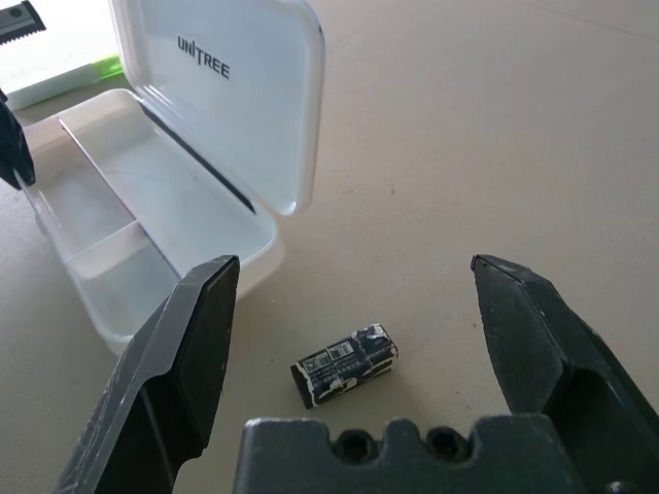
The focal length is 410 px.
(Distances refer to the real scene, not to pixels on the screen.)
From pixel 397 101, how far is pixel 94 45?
0.33 m

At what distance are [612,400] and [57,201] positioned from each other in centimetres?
29.8

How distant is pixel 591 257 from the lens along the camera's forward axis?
206 millimetres

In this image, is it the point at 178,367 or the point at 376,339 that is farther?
the point at 376,339

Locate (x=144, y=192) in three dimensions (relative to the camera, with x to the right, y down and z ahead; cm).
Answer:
(-11.2, -3.3, 25.4)

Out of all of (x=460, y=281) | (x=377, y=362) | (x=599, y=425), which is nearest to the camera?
(x=599, y=425)

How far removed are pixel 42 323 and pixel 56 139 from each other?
0.16 m

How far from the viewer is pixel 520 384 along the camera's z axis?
0.09m

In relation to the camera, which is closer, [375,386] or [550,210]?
[375,386]

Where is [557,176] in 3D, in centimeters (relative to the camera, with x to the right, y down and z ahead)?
(14.5, -4.3, 25.0)

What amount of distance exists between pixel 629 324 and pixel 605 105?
19.8cm

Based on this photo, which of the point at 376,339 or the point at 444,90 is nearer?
the point at 376,339

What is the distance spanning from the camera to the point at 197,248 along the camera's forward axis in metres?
0.22

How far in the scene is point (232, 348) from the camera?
0.19 metres

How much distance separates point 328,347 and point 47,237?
189mm

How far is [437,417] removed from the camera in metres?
0.16

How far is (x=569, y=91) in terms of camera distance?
315 mm

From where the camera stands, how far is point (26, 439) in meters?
0.16

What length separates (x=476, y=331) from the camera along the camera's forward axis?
183 millimetres

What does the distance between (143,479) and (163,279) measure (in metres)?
0.15

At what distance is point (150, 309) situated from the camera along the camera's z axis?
7.78 inches

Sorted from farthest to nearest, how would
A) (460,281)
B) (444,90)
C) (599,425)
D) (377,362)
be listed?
(444,90) > (460,281) > (377,362) > (599,425)

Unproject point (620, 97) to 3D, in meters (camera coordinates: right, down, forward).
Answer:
(0.225, -0.113, 0.305)
